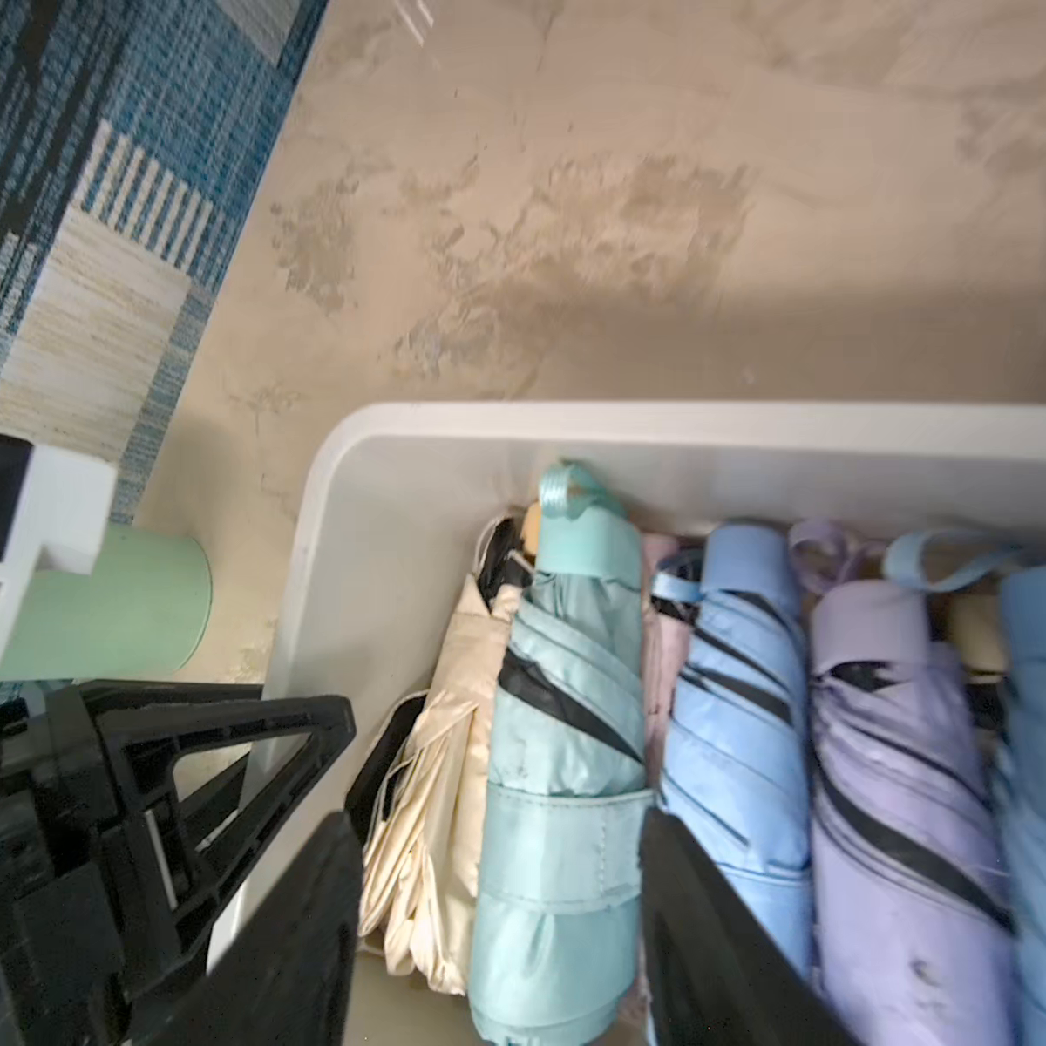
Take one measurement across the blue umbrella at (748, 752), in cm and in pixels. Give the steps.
Physical span ≈ 4.3 cm
Opposite edges: (665, 755), (807, 751)
Span in the image = √((807 - 665)² + (755 - 751)²) = 142 px
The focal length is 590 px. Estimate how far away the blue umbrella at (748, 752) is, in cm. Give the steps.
Depth = focal length · physical span / span in the image = 590 · 4.3 / 142 = 17.9 cm
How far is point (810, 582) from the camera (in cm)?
19.9
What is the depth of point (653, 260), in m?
0.335
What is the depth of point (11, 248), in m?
0.458
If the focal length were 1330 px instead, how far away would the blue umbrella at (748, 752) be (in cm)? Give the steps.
Depth = focal length · physical span / span in the image = 1330 · 4.3 / 142 = 40.3 cm
